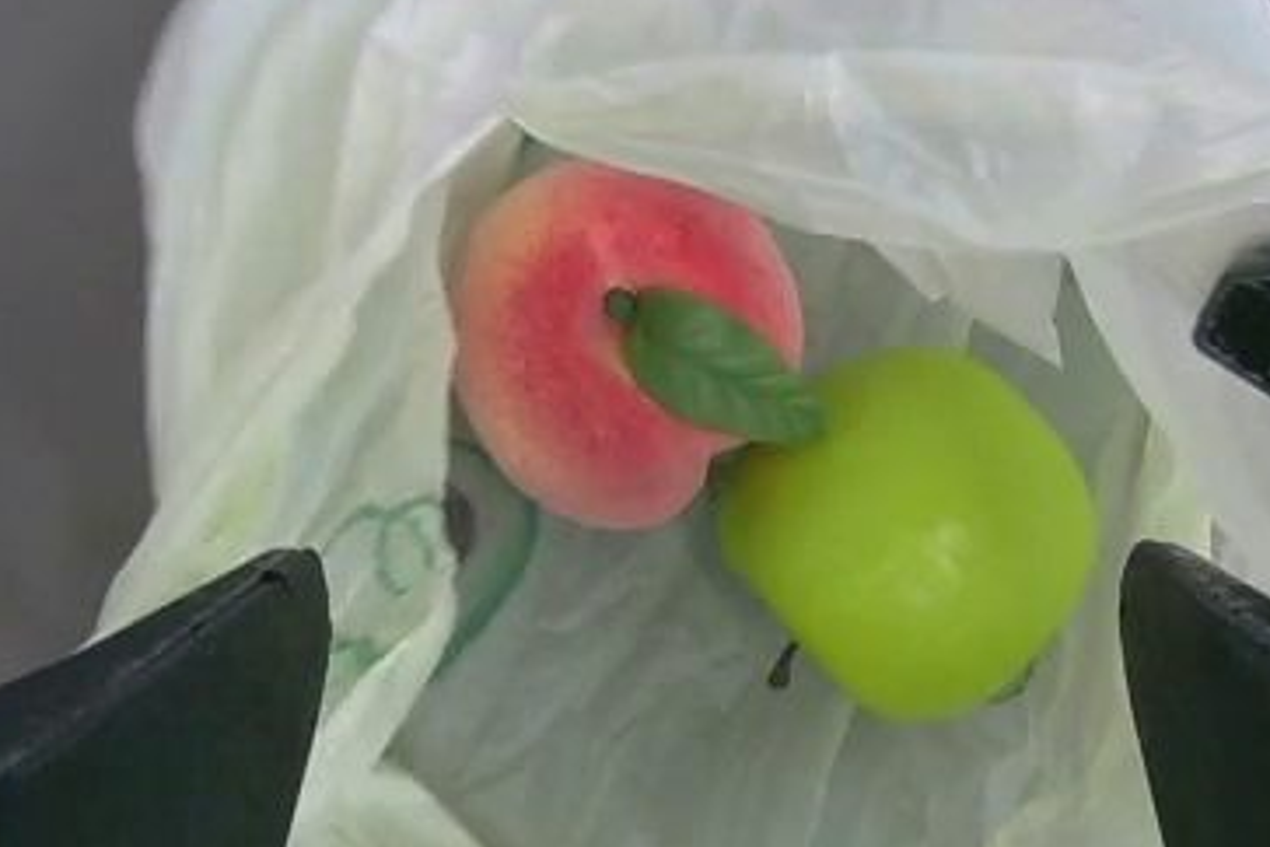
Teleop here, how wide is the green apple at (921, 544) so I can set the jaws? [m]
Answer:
0.069 m
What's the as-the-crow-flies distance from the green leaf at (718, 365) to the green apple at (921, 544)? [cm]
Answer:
5.3 cm
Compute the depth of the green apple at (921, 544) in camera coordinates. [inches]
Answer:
10.5 in
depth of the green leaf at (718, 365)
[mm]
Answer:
267 mm
